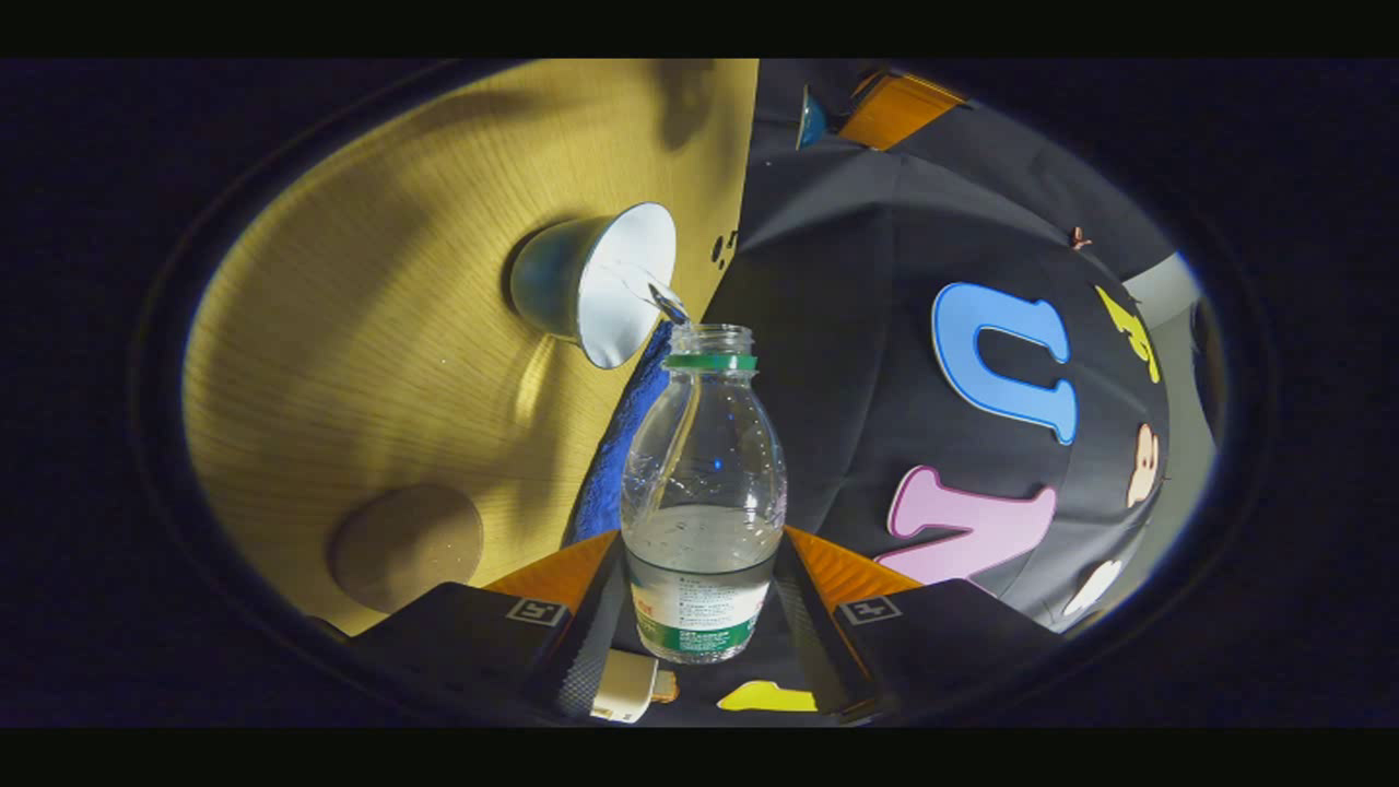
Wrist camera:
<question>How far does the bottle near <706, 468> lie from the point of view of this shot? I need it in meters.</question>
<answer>About 0.111 m</answer>
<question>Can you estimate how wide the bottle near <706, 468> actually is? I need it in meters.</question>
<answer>About 0.057 m</answer>
